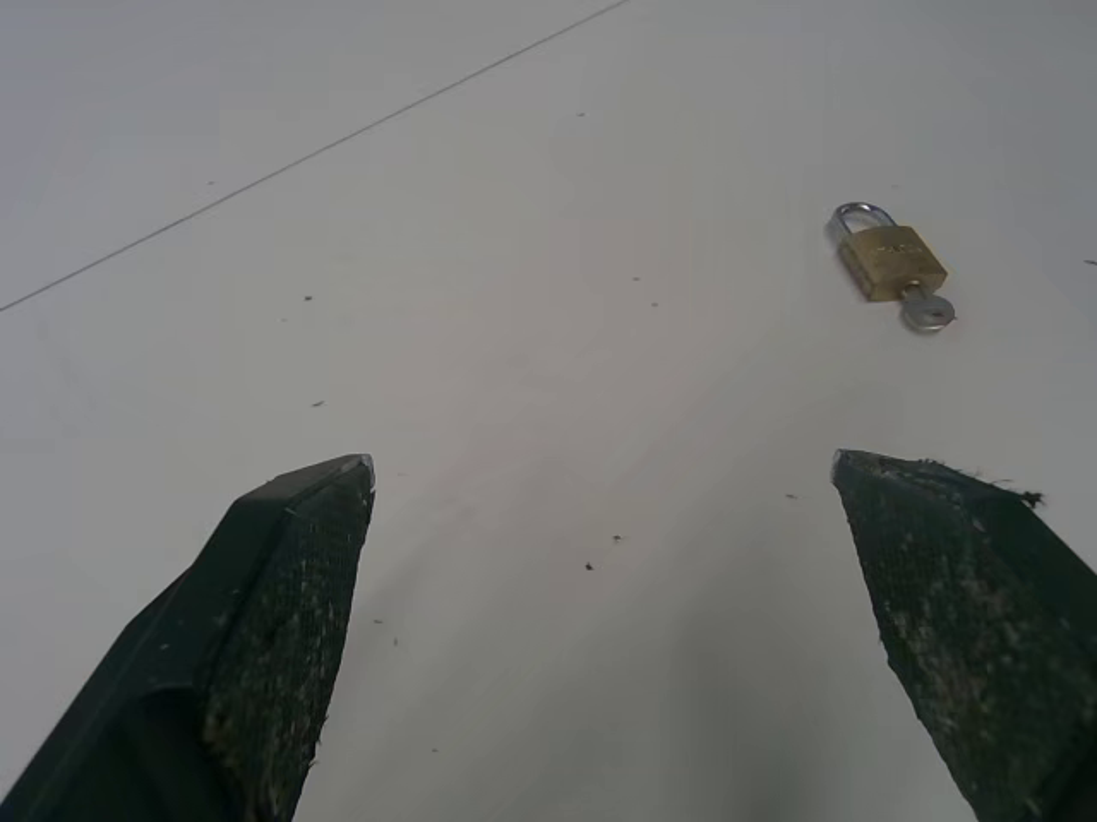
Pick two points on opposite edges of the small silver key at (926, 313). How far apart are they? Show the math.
Real size ≈ 1.4 cm
Edges: (902, 304), (950, 322)
Size in pixels = √((950 − 902)² + (322 − 304)²) = 51 px
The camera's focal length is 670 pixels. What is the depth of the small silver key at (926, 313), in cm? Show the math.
Distance = focal length × real size / size in pixels = 670 × 1.4 / 51 = 18.4 cm
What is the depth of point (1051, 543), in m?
0.07
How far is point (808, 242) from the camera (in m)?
0.21
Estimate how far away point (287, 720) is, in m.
0.07
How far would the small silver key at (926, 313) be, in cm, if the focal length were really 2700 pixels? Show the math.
Distance = focal length × real size / size in pixels = 2700 × 1.4 / 51 = 74.1 cm
